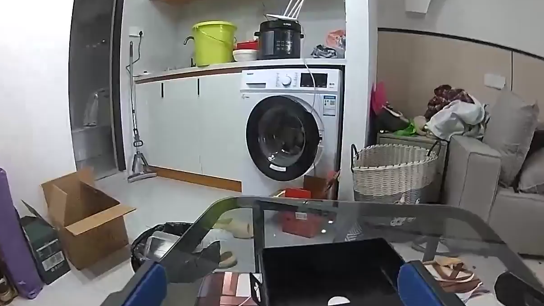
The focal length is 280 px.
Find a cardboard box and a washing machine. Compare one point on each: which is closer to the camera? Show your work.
Cardboard box: pixel (88, 220), depth ≈ 93.6 cm
Washing machine: pixel (290, 106), depth ≈ 141.8 cm
Depths: 93.6 < 141.8
Closer to the camera: cardboard box
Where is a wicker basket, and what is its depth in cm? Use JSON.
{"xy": [391, 173], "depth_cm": 114.2}
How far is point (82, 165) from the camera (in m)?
1.83
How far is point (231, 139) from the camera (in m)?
1.81
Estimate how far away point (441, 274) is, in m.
0.38
